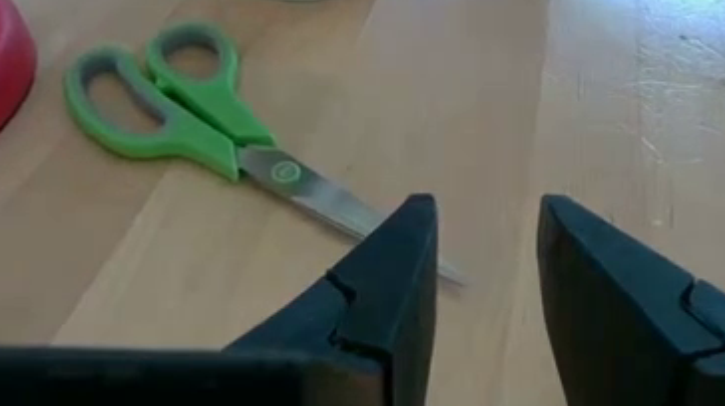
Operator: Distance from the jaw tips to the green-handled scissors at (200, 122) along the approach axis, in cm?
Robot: 15.0
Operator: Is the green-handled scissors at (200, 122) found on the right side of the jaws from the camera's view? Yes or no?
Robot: no
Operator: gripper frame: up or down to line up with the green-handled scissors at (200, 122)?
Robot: down
